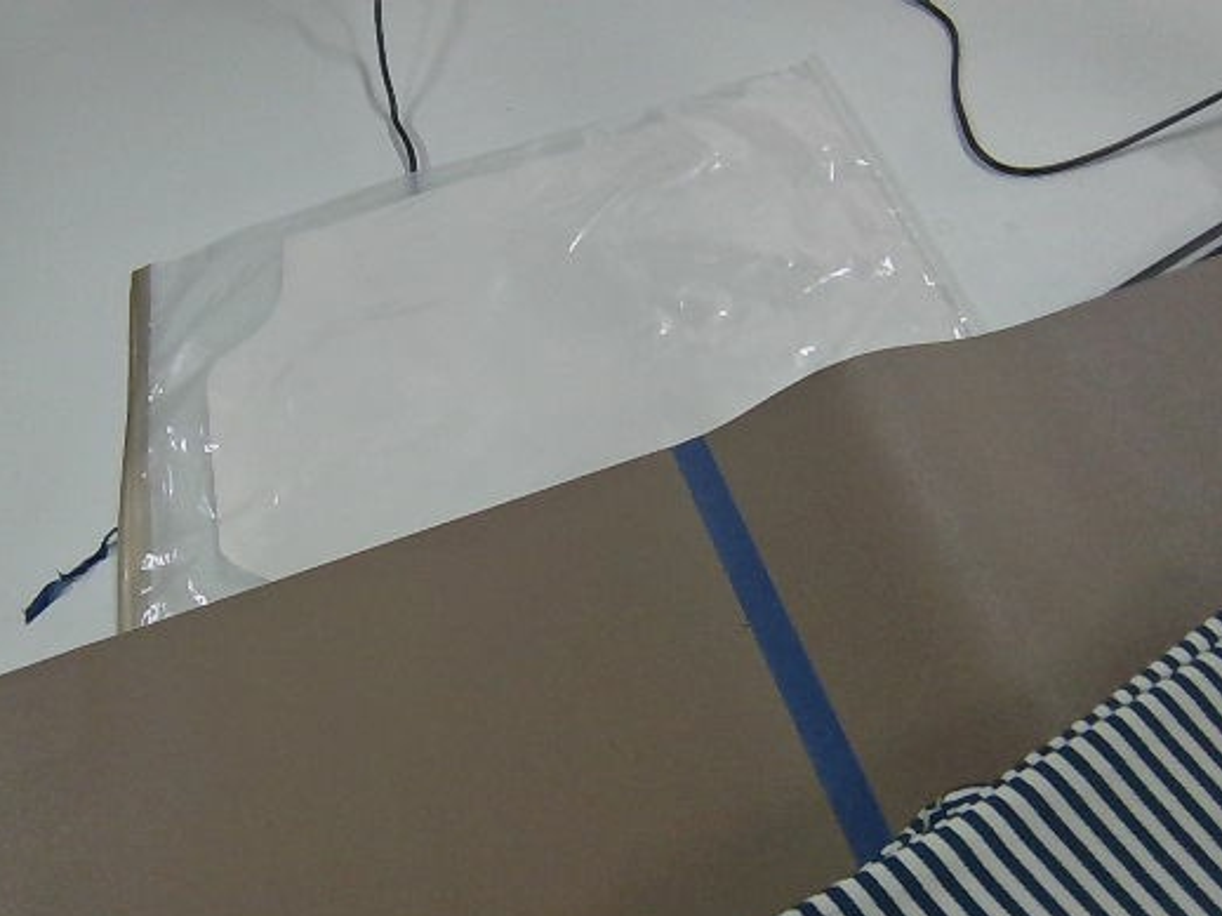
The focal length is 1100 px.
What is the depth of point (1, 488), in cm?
52.9
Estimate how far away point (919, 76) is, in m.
0.541
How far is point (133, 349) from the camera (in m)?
0.558
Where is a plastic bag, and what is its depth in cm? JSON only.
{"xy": [382, 363], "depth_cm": 51.4}
